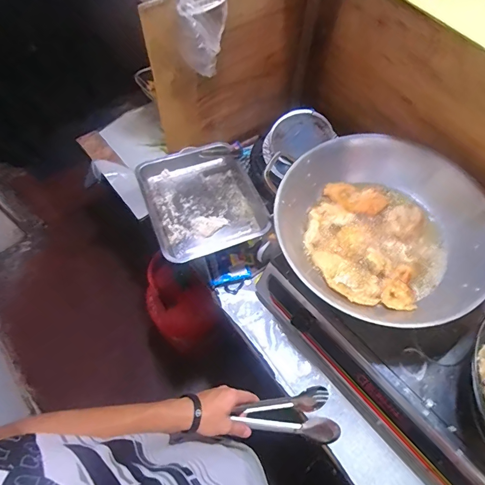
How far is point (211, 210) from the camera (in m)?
0.863
